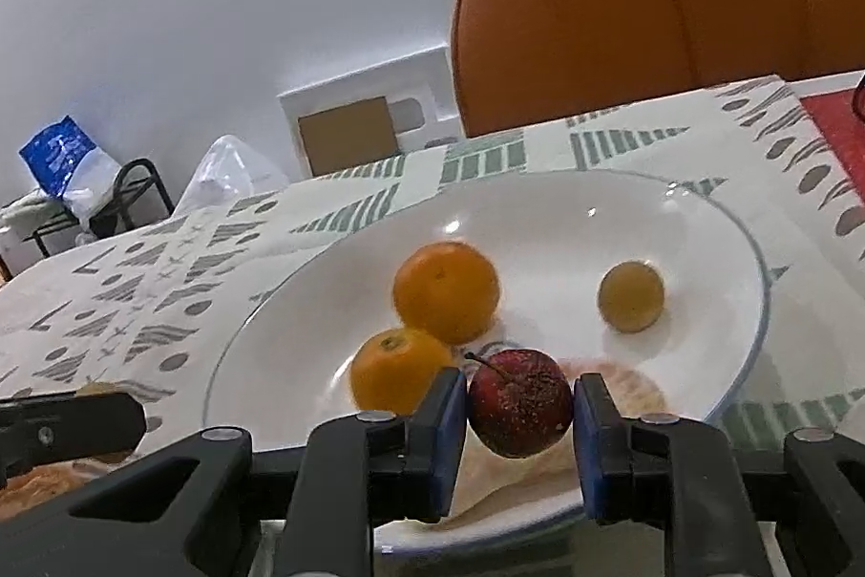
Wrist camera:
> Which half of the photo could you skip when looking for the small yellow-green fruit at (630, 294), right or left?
left
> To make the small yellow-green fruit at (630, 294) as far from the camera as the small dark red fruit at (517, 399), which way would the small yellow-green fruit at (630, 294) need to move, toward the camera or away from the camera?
toward the camera
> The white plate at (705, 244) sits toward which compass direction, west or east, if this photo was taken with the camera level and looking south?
west
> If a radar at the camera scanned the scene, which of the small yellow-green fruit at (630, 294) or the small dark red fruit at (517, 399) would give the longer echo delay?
the small yellow-green fruit
